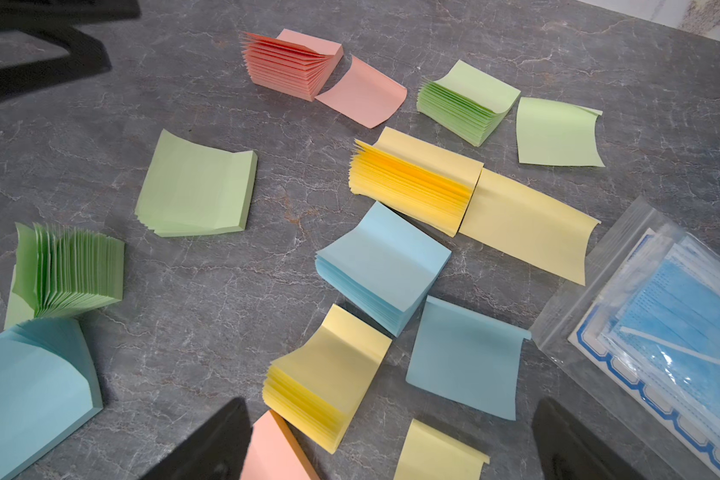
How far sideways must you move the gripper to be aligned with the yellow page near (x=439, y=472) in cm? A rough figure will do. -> right: 3
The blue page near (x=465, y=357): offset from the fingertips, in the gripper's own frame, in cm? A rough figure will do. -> right: 5, then down: 7, then forward: 10
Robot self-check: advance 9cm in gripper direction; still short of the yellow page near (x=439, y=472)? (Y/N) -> N.
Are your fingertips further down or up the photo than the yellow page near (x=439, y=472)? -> Up.
